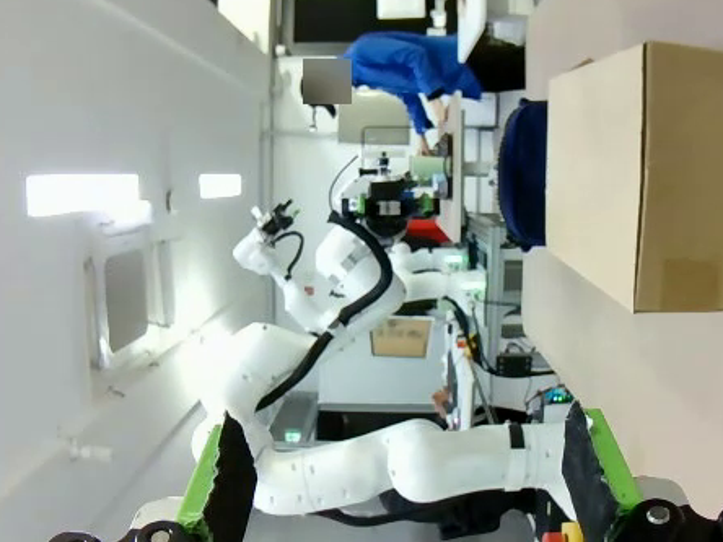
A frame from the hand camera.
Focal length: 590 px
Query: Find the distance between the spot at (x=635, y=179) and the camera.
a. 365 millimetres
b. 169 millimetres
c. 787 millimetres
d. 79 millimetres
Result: a.
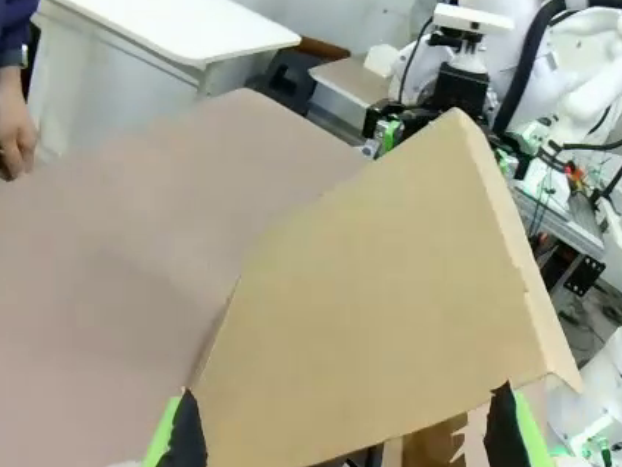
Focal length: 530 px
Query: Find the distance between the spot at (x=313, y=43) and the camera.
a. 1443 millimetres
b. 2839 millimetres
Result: b.
